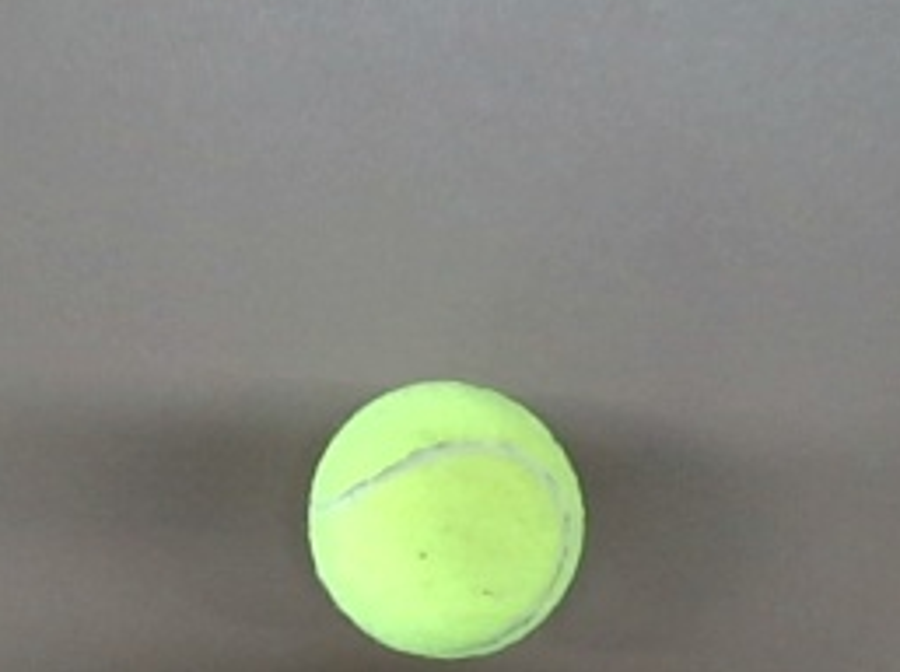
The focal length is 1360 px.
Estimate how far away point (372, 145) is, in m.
0.35
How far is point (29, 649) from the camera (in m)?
0.37
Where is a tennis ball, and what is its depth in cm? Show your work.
Pixel: (442, 519)
Endpoints: (446, 383), (446, 659)
Size in pixels = 659 - 383 = 276 px
True size ~ 6.5 cm
Depth = focal length * true size / size in pixels = 1360 * 6.5 / 276 = 32.0 cm
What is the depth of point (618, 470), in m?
0.35
